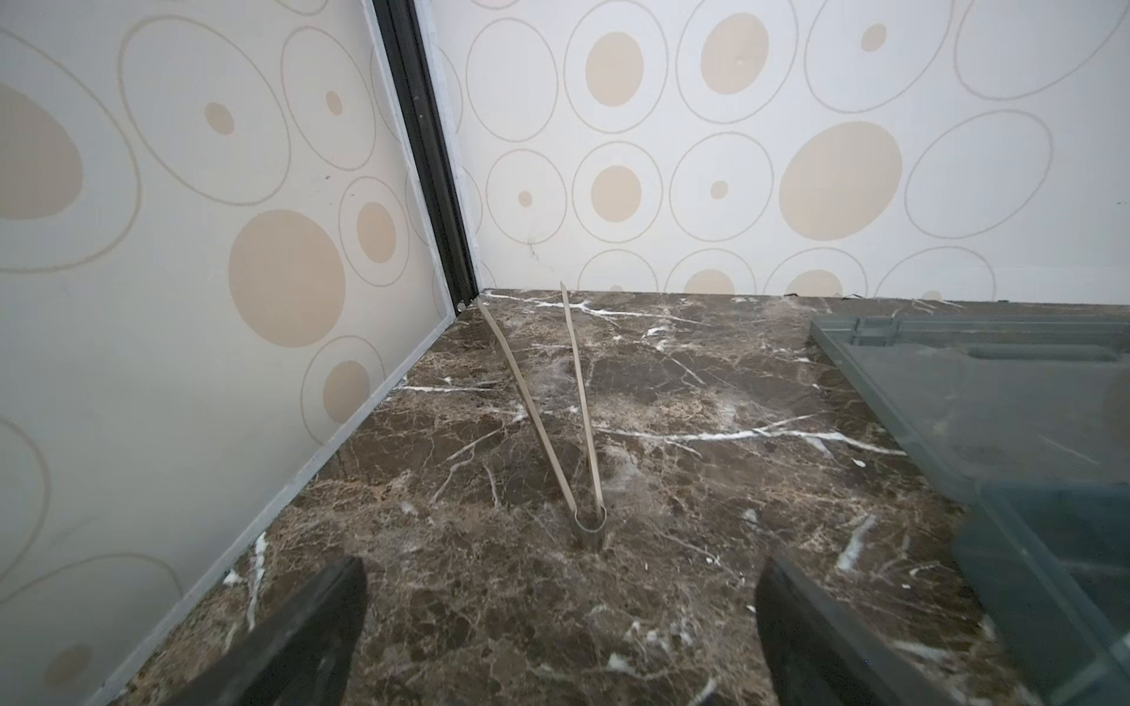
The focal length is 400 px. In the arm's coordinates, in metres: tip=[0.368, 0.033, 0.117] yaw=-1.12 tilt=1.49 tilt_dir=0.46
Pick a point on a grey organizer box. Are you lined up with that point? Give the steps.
Grey organizer box: at (998, 395)
Going straight down, the gripper lands: below the image
Gap right in the image ≈ 0.301 m
Gap up in the image ≈ 0.165 m
Image right, in the arm's axes = (cos(yaw), sin(yaw)) = (cos(-1.12), sin(-1.12)) = (0.436, -0.900)
Image up, in the arm's axes = (-sin(yaw), cos(yaw)) = (0.900, 0.436)
Move = gap right · image right + gap up · image up = 0.301 · (0.436, -0.900) + 0.165 · (0.900, 0.436) = (0.280, -0.199) m
Goal = tip + move = (0.368, 0.033) + (0.280, -0.199) = (0.648, -0.166) m
Length of the move = √(0.280² + (-0.199)²) = 0.344 m
Lined up (within 0.02 m)? 0.344 ≥ 0.02, so no
